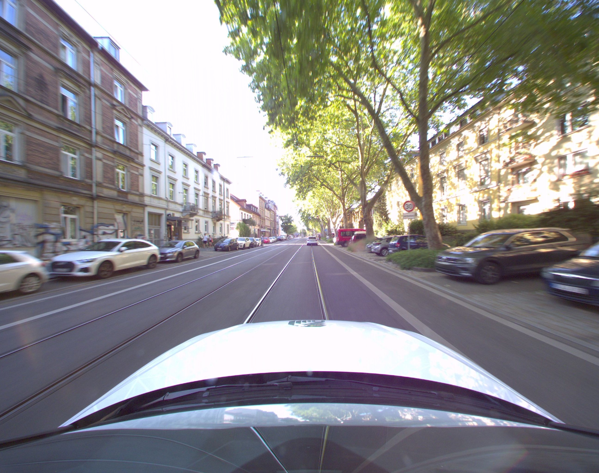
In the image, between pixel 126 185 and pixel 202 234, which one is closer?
pixel 126 185

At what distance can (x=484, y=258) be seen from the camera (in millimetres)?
6922

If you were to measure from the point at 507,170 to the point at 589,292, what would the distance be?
19830 millimetres

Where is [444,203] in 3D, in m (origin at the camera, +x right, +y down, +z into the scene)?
(17.39, -3.87, 27.73)

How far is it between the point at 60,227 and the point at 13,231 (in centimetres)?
201

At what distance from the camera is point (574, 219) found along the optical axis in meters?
11.3

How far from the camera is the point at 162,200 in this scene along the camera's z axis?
76.4 feet

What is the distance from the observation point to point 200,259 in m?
17.0

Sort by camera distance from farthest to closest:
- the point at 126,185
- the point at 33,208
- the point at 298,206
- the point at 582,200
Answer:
the point at 298,206, the point at 126,185, the point at 33,208, the point at 582,200

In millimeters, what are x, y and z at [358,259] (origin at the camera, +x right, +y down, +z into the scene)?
(3674, 1611, 15145)

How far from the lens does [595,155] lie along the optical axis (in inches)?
523

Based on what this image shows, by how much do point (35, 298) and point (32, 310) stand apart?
2230 mm

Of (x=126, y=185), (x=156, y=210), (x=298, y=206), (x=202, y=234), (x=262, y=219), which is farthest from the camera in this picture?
(x=262, y=219)

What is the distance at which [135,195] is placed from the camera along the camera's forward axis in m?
19.5

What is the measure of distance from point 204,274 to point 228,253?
42.9ft

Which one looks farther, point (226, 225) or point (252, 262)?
point (226, 225)

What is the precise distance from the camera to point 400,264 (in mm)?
10751

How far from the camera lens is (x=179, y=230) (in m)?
26.5

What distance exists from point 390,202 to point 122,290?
45.8m

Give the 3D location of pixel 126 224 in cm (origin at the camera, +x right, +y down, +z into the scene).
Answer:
(-1477, -87, 1866)

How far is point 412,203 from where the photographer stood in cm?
1138

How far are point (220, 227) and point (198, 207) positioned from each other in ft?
29.4

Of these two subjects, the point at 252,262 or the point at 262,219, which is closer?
the point at 252,262
